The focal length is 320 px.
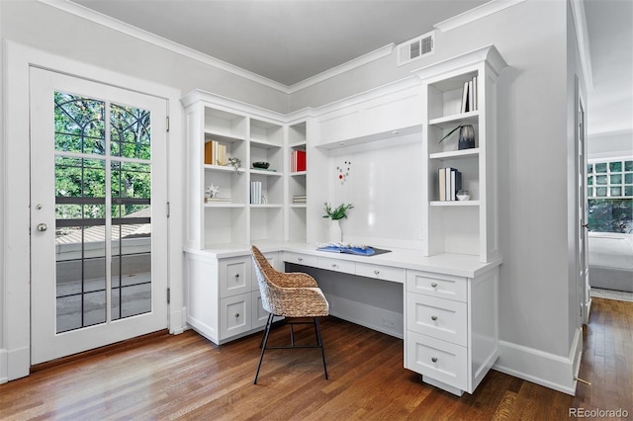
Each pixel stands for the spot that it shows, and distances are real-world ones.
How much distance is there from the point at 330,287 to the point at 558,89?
259cm

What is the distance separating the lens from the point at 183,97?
3.01 m

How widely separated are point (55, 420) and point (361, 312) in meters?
2.39

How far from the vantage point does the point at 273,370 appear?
2311 millimetres

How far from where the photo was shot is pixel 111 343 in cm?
264

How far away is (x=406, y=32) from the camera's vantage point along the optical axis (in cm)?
280

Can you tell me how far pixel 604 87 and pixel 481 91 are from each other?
11.6 ft

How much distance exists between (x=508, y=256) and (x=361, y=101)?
181cm

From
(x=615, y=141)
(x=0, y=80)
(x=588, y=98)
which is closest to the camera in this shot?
(x=0, y=80)

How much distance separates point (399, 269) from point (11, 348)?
8.98 feet

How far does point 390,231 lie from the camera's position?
9.93 ft

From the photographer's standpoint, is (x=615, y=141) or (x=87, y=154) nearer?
(x=87, y=154)

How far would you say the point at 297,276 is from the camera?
274cm

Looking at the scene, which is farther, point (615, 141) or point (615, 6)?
point (615, 141)

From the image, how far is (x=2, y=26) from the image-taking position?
2.16 m

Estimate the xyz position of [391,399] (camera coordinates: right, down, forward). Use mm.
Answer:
(462, 1172, 1954)

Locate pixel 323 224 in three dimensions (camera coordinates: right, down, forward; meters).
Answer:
(0.08, 0.16, 3.47)

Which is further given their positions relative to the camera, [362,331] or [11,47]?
[362,331]

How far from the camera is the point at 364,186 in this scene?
10.6 feet

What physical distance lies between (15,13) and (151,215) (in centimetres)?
169

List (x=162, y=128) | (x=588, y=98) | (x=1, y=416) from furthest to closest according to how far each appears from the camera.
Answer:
(x=588, y=98)
(x=162, y=128)
(x=1, y=416)

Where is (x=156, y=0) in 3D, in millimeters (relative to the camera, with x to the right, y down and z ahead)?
(-1206, -1586, 2383)

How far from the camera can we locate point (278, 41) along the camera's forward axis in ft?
9.61
